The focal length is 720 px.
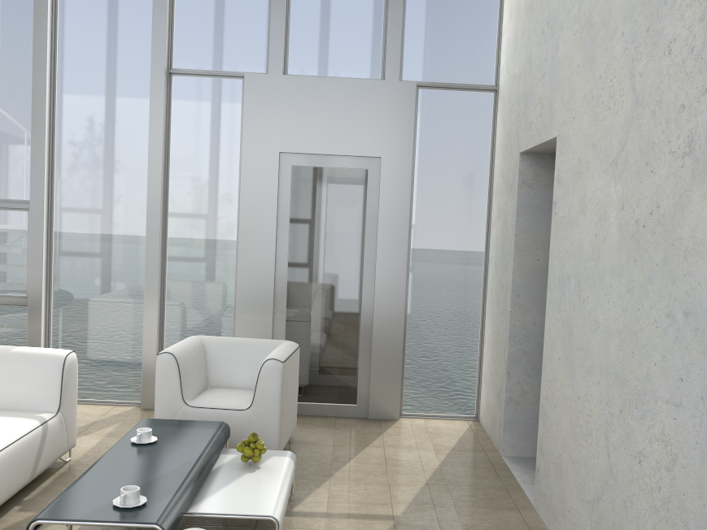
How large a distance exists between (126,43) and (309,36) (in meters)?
1.45

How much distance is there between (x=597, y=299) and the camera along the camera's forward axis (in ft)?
10.5

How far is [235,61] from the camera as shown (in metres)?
5.77

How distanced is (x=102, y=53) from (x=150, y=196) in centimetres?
120

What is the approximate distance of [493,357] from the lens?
5.44 m

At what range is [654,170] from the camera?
265 centimetres

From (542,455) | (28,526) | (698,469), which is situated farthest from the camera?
(542,455)

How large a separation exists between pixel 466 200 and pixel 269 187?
1.58 metres

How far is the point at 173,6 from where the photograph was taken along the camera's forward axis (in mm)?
5746

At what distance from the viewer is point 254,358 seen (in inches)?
199

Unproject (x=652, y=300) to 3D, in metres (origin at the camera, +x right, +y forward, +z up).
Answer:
(1.09, 2.61, -0.13)

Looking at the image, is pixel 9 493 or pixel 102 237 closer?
pixel 9 493

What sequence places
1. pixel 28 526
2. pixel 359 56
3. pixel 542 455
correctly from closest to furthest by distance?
pixel 28 526, pixel 542 455, pixel 359 56

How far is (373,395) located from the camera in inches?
229

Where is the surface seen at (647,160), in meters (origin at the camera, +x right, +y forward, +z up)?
(1.12, 2.72, 0.40)

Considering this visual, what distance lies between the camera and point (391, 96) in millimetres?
5675

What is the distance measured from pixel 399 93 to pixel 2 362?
3397mm

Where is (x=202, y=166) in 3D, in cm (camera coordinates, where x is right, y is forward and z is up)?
(-121, 582, 79)

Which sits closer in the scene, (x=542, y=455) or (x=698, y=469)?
(x=698, y=469)

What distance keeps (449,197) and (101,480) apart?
3587mm

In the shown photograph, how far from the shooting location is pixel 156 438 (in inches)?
148

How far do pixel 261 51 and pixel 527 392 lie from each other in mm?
3325

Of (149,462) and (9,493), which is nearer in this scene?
(149,462)
